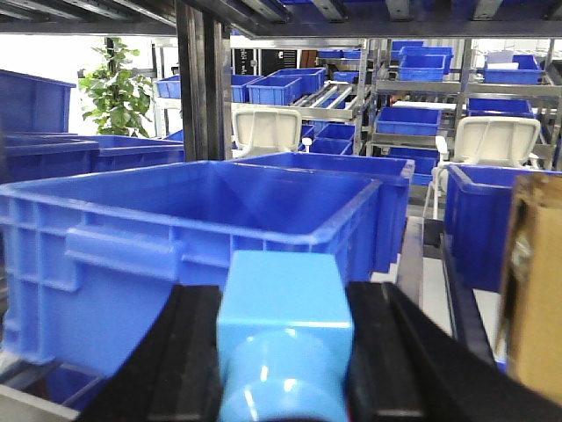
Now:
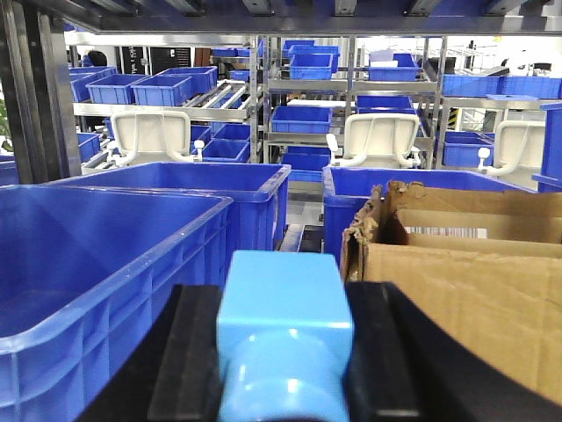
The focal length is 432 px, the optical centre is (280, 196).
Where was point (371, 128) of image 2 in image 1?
[485, 132]
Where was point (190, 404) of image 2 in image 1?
on the gripper
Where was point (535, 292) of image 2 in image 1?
out of view
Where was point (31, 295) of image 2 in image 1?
hidden
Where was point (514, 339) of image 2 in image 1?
out of view
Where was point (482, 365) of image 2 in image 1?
on the gripper
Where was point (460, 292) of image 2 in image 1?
out of view
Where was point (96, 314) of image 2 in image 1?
hidden
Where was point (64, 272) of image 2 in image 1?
hidden
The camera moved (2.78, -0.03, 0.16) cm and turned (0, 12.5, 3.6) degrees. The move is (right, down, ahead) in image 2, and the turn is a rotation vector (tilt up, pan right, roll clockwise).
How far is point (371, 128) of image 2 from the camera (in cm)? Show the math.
Same point in image 1: (485, 132)
Lens distortion: small
With the camera's turn undone = (485, 132) rotated by (0, -12.5, -3.6) degrees = (375, 128)
Parallax in x = 375 - 371 = 4 px, too small to triangulate
Estimated depth ≈ 225.6 cm
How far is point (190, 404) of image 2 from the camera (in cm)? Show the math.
Same point in image 1: it moves with the camera, so can't triangulate
Estimated depth ≈ 7.2 cm
